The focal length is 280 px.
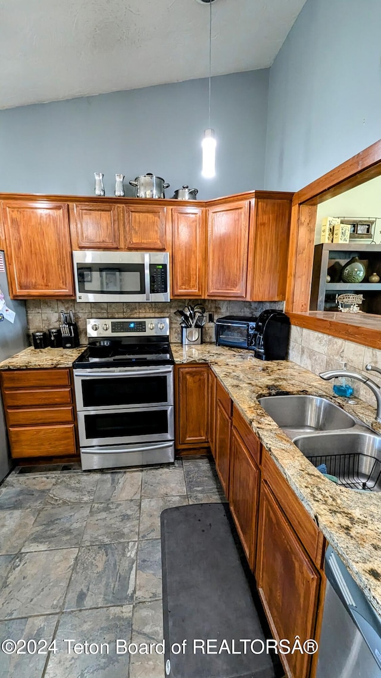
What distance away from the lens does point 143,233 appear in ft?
8.13

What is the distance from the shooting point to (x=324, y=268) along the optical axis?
2707 mm

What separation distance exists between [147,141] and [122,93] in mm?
430

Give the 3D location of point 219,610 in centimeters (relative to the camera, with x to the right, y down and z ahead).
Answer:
(14, 131, 137)

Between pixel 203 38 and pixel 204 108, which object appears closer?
pixel 203 38

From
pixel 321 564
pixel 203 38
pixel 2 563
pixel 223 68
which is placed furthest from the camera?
pixel 223 68

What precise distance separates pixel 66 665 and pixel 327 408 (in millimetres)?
1653

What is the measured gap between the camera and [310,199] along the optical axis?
6.70 feet

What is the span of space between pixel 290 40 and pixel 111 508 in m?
3.75

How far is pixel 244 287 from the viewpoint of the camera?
2422 mm

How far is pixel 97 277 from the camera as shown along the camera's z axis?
2475 mm

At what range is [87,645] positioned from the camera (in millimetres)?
1247

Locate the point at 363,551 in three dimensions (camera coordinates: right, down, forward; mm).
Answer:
(409, 503, 672)

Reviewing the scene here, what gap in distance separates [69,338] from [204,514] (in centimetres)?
190

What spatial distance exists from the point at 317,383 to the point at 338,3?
88.0 inches

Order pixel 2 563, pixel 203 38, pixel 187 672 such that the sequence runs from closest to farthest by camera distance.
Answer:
pixel 187 672 → pixel 2 563 → pixel 203 38

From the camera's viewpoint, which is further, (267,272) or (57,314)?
(57,314)

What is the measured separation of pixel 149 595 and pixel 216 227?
255cm

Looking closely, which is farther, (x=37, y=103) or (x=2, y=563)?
(x=37, y=103)

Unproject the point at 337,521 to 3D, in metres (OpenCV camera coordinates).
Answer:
(0.39, 0.49, 0.76)

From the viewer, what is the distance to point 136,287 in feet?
8.28

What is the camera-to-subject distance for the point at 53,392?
2.30 meters

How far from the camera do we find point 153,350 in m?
2.62
